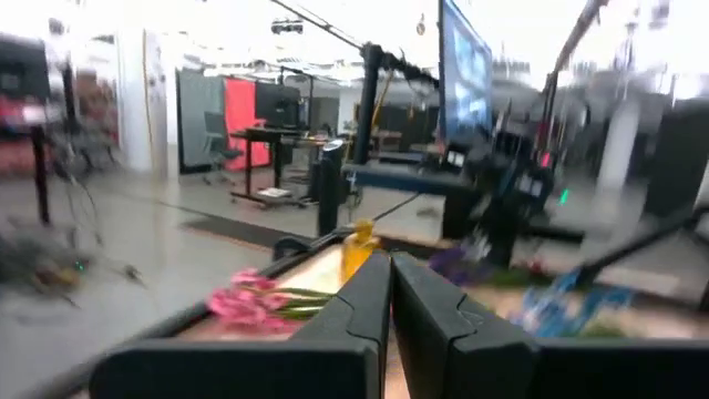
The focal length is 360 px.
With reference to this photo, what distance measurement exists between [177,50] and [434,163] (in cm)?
545.2

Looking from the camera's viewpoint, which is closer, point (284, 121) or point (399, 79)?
point (399, 79)

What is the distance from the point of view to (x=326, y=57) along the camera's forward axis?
5008 millimetres

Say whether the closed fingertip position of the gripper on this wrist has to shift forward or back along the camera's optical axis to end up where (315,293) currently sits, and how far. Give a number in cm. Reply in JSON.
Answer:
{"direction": "forward", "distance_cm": 44.2}

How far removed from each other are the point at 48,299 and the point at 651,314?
9.130 ft

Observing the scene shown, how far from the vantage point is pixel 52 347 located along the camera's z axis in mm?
1696

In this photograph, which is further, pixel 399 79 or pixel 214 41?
pixel 214 41

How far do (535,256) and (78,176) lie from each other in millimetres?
3520

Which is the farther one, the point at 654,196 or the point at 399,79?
the point at 654,196

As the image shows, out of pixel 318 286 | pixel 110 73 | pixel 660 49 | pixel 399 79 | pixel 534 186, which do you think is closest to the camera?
pixel 534 186

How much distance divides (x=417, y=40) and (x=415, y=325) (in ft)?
15.215

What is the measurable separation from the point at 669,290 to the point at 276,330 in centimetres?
73.0

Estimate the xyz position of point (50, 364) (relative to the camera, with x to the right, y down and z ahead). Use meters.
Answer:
(-1.374, 0.721, 1.591)

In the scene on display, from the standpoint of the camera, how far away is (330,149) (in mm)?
2243

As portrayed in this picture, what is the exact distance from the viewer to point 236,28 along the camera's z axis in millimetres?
5241

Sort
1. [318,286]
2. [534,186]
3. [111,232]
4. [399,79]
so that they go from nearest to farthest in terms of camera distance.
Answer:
1. [534,186]
2. [318,286]
3. [399,79]
4. [111,232]

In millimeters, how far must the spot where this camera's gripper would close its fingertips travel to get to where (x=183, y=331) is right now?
444

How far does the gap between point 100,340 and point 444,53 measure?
2.037 meters

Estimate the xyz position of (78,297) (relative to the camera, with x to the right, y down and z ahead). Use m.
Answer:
(-1.677, 0.567, 2.131)

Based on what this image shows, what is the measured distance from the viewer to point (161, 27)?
17.001 ft

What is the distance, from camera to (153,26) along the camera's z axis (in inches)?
202.26

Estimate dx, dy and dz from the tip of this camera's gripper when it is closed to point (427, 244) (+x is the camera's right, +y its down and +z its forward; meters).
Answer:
(0.155, 0.079, 0.743)

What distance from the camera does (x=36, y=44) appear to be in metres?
2.548

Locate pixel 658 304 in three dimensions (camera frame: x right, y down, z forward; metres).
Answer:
(0.547, 0.184, 0.645)

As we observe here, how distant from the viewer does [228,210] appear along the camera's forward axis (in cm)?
417.5

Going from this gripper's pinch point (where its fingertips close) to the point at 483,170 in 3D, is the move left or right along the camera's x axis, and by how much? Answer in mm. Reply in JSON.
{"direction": "right", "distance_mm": 185}

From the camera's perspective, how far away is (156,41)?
17.022 feet
